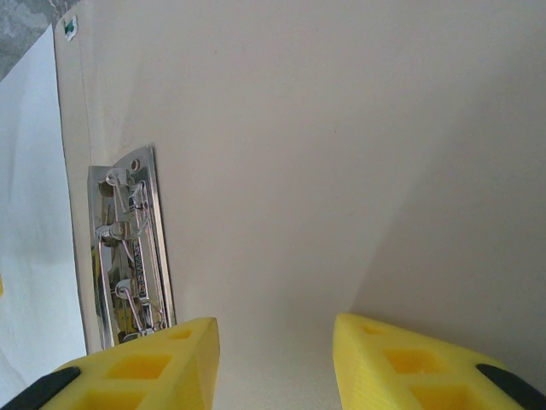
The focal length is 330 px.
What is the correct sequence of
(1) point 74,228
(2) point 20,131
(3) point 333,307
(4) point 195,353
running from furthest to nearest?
1. (2) point 20,131
2. (1) point 74,228
3. (3) point 333,307
4. (4) point 195,353

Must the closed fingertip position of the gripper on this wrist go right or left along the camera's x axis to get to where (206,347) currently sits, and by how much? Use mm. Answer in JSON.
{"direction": "left", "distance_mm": 17}

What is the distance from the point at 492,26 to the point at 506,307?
6.4cm

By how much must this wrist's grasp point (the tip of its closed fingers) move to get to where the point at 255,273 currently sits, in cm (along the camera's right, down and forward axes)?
(-0.7, -1.3, 1.7)

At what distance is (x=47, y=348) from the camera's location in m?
0.188

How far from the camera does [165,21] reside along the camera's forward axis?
14.3cm

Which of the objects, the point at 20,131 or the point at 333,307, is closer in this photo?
the point at 333,307

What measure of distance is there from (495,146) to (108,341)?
15.2 cm

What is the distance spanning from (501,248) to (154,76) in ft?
0.463

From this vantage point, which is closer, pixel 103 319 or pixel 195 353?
pixel 195 353

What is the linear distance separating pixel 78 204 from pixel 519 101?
0.189 metres

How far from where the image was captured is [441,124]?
8.2 centimetres

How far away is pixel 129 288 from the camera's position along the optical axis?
139 millimetres

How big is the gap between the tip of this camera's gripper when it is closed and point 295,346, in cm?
1.2

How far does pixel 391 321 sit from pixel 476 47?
70mm

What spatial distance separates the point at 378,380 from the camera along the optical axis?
59 mm

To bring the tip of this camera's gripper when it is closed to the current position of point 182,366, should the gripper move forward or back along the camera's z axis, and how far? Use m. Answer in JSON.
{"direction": "back", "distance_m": 0.029}

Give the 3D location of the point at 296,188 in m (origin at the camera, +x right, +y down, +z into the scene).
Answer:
(0.007, -0.005, 0.103)

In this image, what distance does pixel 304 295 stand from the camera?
0.100m

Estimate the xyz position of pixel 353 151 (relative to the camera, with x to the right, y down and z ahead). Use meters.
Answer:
(0.022, -0.015, 0.094)

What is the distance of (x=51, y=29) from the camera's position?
20.7cm

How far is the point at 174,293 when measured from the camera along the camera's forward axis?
0.131 m

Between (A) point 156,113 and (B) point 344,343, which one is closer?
(B) point 344,343

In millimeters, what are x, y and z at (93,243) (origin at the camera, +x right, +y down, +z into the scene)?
(-83, 18, 152)

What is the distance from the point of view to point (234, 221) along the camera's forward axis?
0.380ft

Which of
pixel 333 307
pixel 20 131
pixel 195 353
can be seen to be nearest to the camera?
pixel 195 353

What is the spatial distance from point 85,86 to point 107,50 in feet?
0.081
